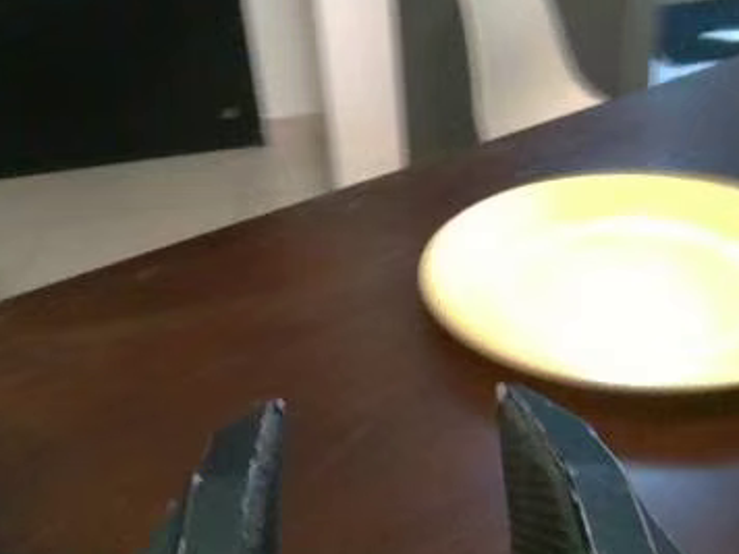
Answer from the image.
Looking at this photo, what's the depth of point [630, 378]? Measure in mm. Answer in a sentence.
The z-distance from the camera to point [630, 378] is 367 mm.

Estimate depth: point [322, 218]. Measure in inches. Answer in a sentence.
The depth of point [322, 218] is 22.5 in.

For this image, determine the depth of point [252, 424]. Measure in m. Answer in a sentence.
The z-distance from the camera to point [252, 424] is 0.098 m.

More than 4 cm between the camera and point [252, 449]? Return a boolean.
true

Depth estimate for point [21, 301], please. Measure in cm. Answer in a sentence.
The distance between the lens and point [21, 301] is 51.1 cm.

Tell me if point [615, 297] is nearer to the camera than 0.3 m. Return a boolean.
false

